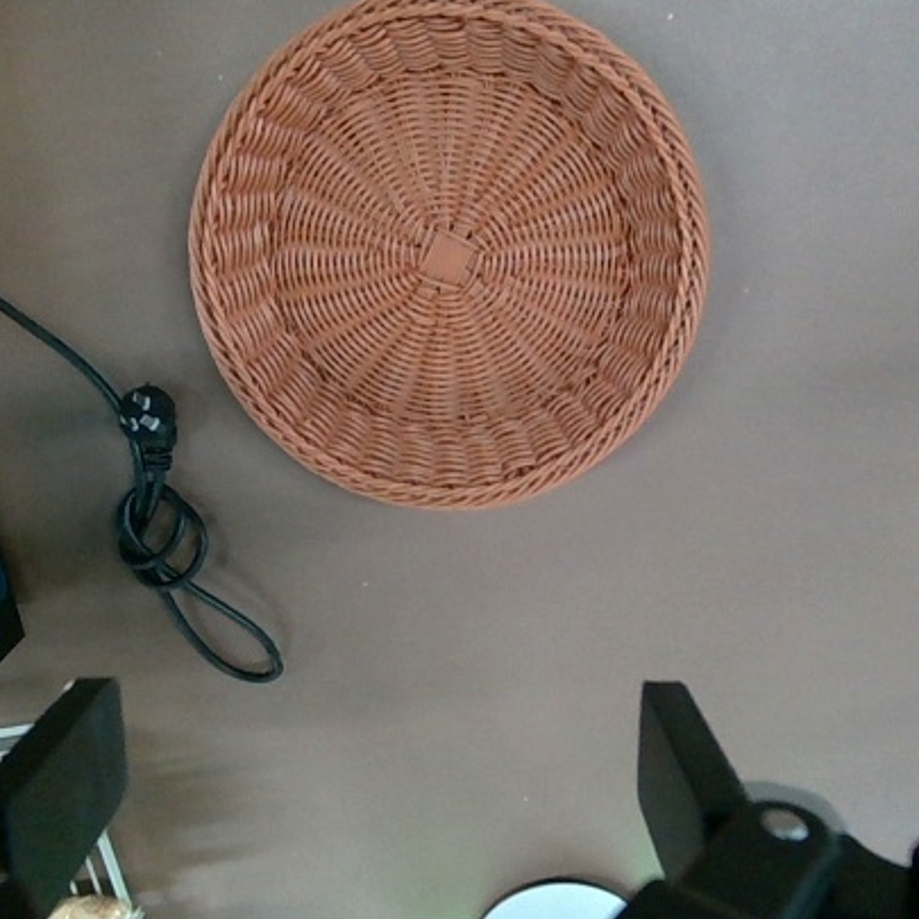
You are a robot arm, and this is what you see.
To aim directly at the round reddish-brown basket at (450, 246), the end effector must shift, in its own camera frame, up.
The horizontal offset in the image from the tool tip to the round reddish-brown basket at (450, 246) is 13 mm to the right.
